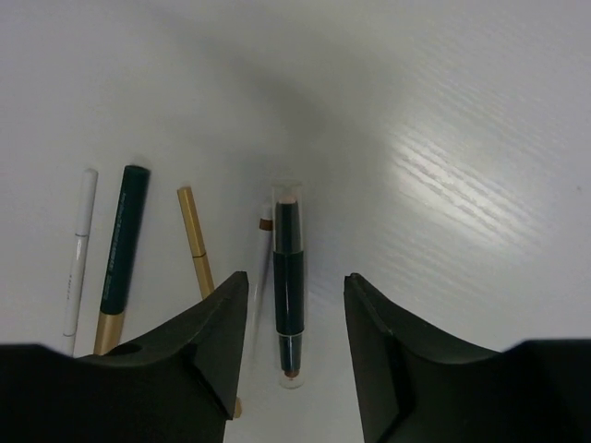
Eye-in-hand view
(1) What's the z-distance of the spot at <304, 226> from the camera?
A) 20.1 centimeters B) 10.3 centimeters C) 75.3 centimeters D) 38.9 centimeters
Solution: A)
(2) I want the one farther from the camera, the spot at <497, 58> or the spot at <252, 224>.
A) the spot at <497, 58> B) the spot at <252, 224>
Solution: B)
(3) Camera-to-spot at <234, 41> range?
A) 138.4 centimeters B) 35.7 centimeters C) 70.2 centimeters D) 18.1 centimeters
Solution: D)
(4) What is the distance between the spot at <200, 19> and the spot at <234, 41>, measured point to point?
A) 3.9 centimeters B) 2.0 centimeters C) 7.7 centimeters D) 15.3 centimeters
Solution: B)
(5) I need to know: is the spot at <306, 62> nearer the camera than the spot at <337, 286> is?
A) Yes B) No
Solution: A)
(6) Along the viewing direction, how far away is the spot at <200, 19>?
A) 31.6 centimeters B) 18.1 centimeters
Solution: B)
